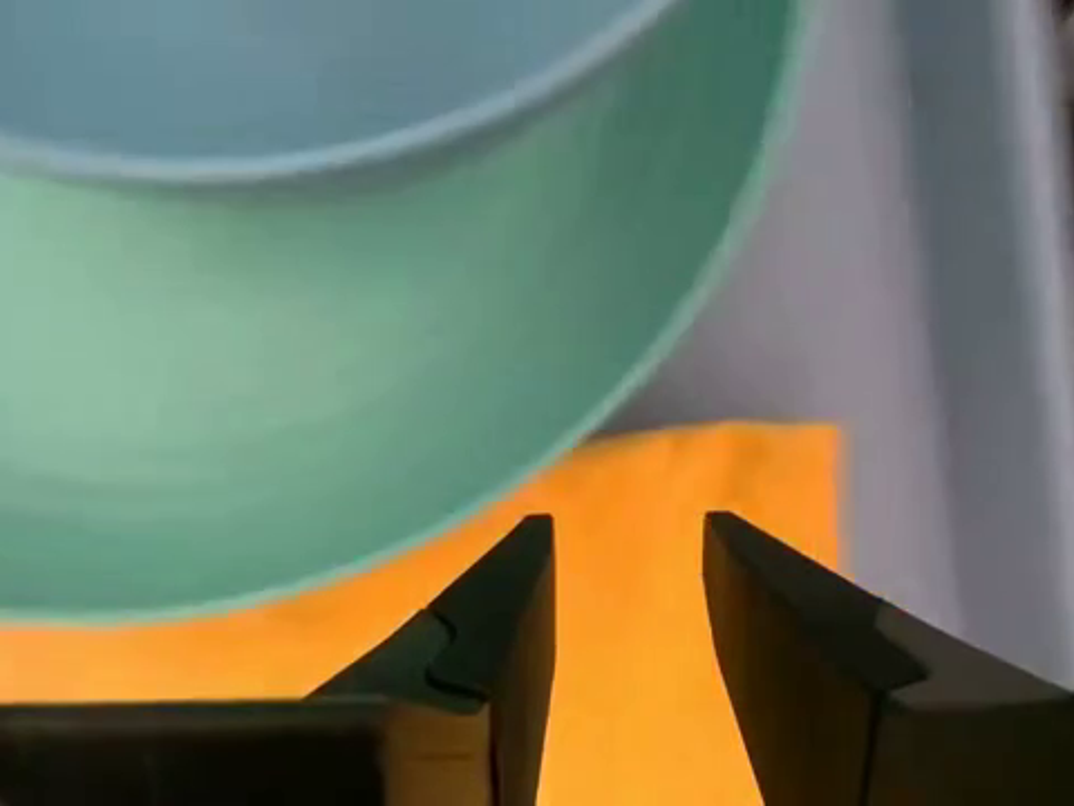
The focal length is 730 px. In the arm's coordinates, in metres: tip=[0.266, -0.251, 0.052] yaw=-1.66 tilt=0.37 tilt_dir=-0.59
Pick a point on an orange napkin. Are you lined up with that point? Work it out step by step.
Orange napkin: at (643, 735)
Where the gripper would land: (564, 493)
Gap right in the image ≈ 0.017 m
Gap up in the image ≈ -0.056 m
Image right, in the arm's axes = (cos(yaw), sin(yaw)) = (cos(-1.66), sin(-1.66)) = (-0.089, -0.996)
Image up, in the arm's axes = (-sin(yaw), cos(yaw)) = (0.996, -0.089)
Move = gap right · image right + gap up · image up = 0.017 · (-0.089, -0.996) + (-0.056) · (0.996, -0.089) = (-0.057, -0.012) m
Target = tip + move = (0.266, -0.251) + (-0.057, -0.012) = (0.209, -0.263) m
Distance to move = √((-0.057)² + (-0.012)²) = 0.058 m
Lined up (within 0.02 m)? 0.058 ≥ 0.02, so no
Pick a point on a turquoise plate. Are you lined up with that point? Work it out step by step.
Turquoise plate: at (189, 390)
Where the gripper would land: (564, 493)
Gap right in the image ≈ -0.077 m
Gap up in the image ≈ 0.022 m
Image right, in the arm's axes = (cos(yaw), sin(yaw)) = (cos(-1.66), sin(-1.66)) = (-0.089, -0.996)
Image up, in the arm's axes = (-sin(yaw), cos(yaw)) = (0.996, -0.089)
Move = gap right · image right + gap up · image up = -0.077 · (-0.089, -0.996) + 0.022 · (0.996, -0.089) = (0.029, 0.075) m
Target = tip + move = (0.266, -0.251) + (0.029, 0.075) = (0.295, -0.176) m
Distance to move = √(0.029² + 0.075²) = 0.080 m
Lined up (within 0.02 m)? 0.080 ≥ 0.02, so no
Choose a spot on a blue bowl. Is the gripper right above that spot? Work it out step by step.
Blue bowl: at (164, 90)
Where the gripper would land: (564, 493)
Gap right in the image ≈ -0.080 m
Gap up in the image ≈ 0.081 m
Image right, in the arm's axes = (cos(yaw), sin(yaw)) = (cos(-1.66), sin(-1.66)) = (-0.089, -0.996)
Image up, in the arm's axes = (-sin(yaw), cos(yaw)) = (0.996, -0.089)
Move = gap right · image right + gap up · image up = -0.080 · (-0.089, -0.996) + 0.081 · (0.996, -0.089) = (0.088, 0.072) m
Target = tip + move = (0.266, -0.251) + (0.088, 0.072) = (0.354, -0.179) m
Distance to move = √(0.088² + 0.072²) = 0.114 m
Lined up (within 0.02 m)? 0.114 ≥ 0.02, so no
